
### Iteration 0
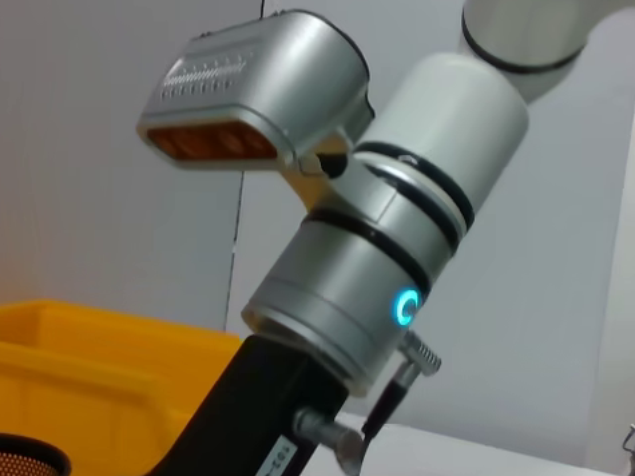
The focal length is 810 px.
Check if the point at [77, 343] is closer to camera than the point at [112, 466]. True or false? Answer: false
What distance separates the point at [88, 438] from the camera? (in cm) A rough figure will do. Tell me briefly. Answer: The camera is 45 cm from the point at [88, 438].
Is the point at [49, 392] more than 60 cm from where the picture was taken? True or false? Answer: false

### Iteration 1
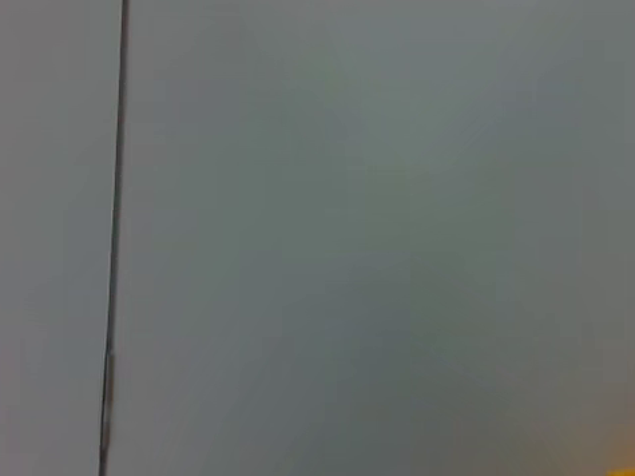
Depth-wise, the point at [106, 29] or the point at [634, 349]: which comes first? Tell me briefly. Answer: Going with the point at [106, 29].
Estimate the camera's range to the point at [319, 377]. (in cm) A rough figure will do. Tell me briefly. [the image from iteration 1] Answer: Somewhere near 44 cm.

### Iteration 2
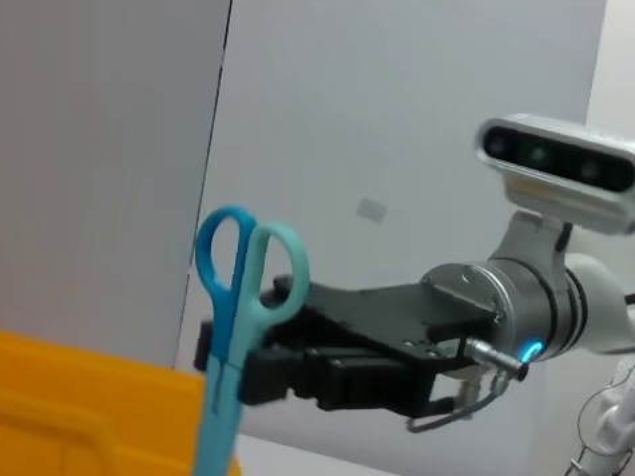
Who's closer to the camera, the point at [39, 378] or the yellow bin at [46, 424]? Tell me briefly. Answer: I'd say the yellow bin at [46, 424].
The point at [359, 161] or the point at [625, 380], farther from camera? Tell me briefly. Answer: The point at [625, 380] is farther.

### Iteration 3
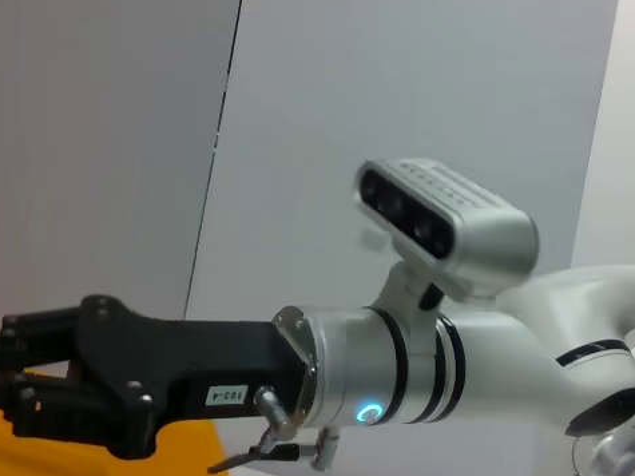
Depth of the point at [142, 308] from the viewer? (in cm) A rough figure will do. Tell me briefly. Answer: The camera is 83 cm from the point at [142, 308].
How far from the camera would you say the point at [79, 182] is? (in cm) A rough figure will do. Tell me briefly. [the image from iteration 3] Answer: It's 68 cm away.
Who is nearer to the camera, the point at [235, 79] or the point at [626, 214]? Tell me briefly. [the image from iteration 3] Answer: The point at [235, 79] is nearer.
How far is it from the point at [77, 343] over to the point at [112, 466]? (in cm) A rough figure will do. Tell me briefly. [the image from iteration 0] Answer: I'd say 17 cm.
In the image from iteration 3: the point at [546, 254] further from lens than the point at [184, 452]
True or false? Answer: true
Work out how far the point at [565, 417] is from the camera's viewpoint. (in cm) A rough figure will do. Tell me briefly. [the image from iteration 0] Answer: Maybe 81 cm.
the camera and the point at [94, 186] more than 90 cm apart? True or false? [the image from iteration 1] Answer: false
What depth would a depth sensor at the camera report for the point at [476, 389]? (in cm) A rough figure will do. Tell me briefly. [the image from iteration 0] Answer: The depth is 84 cm.
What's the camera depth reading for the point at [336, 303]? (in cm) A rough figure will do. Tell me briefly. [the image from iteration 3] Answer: The depth is 88 cm.
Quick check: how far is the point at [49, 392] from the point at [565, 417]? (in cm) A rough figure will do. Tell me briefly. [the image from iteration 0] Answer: It comes to 54 cm.
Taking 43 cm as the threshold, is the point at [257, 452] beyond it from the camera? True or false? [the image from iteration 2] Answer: true
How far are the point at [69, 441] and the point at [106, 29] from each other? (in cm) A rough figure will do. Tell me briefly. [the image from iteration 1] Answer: Around 19 cm, point to point.
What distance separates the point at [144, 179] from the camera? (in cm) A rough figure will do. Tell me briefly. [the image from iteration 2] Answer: Maybe 80 cm.
